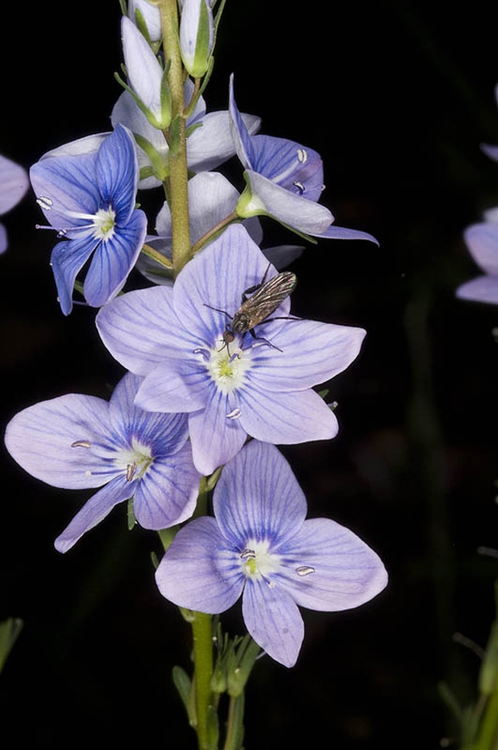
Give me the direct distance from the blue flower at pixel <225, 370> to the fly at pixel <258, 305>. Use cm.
0.5 cm.
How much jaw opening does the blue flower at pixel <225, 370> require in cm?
1.2 cm.
